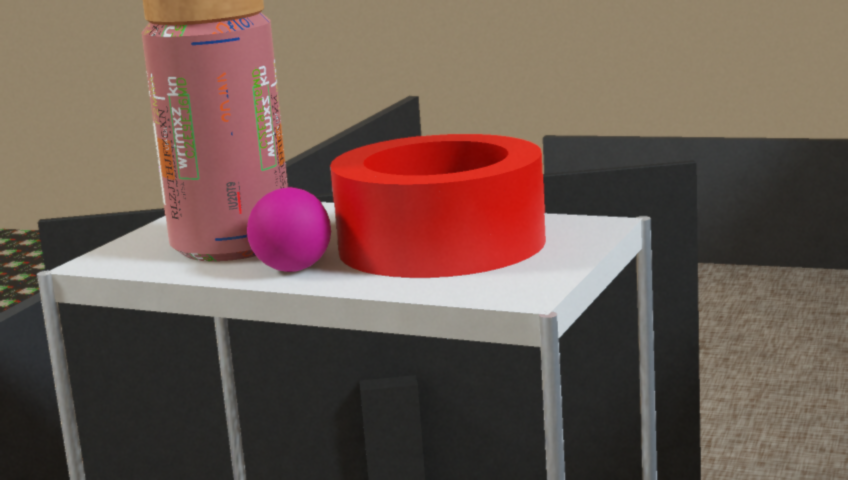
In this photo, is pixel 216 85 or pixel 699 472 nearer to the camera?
pixel 216 85

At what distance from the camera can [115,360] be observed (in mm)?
1295

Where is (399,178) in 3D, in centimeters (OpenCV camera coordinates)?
(-1.2, -3.0, 67.1)

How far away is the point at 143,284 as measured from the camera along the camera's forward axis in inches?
27.57

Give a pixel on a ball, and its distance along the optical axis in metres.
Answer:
(289, 229), 0.673 metres

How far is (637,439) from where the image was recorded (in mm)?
1364

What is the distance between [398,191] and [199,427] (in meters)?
0.722

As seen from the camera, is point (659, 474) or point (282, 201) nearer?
point (282, 201)

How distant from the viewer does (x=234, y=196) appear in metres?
0.709

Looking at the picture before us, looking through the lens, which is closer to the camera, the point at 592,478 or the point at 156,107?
the point at 156,107

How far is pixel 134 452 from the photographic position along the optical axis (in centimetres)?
132.3

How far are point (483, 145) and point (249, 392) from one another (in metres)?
0.645

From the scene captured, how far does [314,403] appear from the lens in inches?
52.15

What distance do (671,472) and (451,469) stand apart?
8.83 inches

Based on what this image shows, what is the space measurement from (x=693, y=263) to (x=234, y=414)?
22.65 inches

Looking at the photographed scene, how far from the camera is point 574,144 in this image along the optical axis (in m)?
2.508

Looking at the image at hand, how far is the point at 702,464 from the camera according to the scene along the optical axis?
1.717 meters

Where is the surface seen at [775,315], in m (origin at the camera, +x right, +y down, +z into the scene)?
(0.569, 0.122, 2.203)
